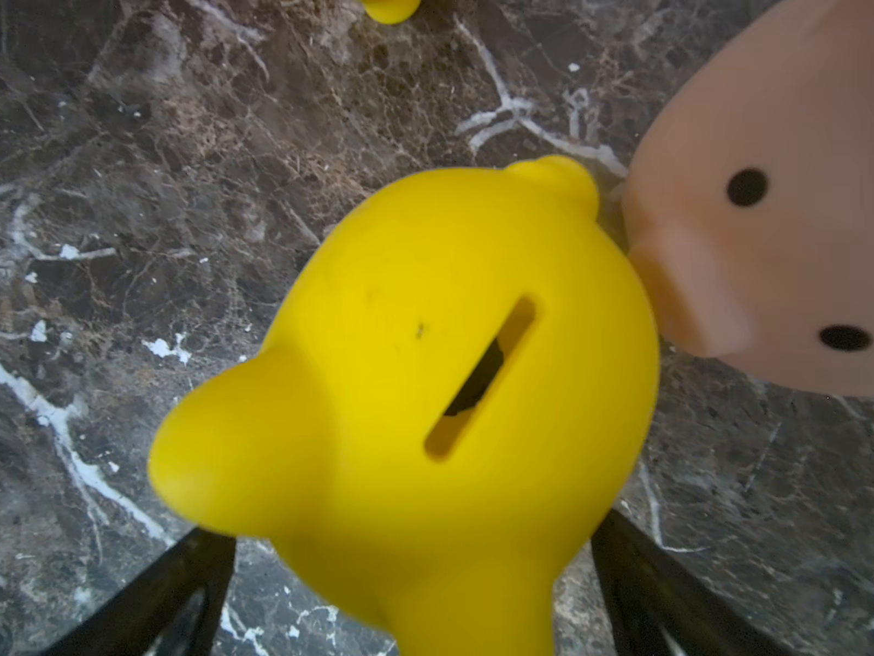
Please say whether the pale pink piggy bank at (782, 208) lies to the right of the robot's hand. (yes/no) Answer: Yes.
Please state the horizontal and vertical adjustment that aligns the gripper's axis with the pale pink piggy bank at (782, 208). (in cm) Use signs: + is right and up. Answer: [7.9, 7.4]
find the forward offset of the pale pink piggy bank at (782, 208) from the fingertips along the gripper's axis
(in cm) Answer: 1.9
